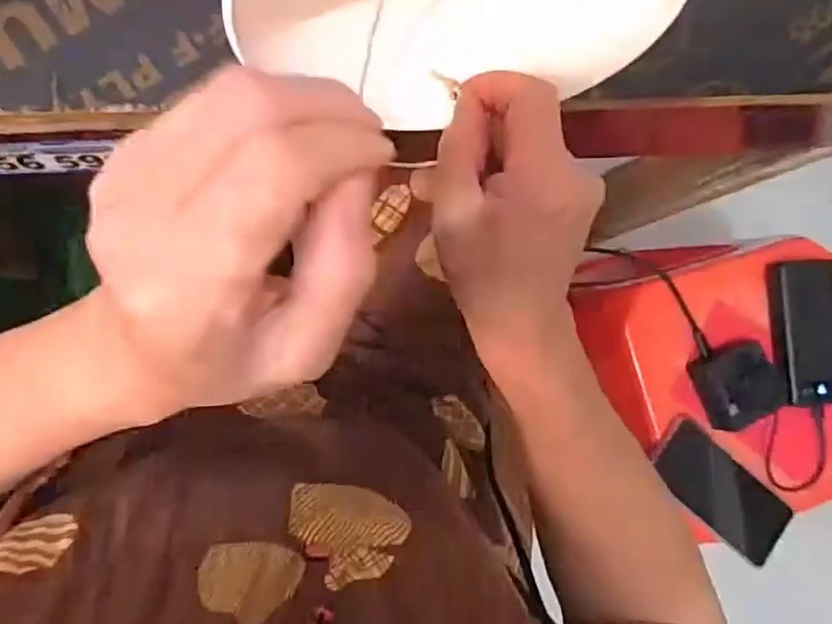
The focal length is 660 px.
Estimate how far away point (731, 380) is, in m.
0.696
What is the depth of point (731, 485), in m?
0.714
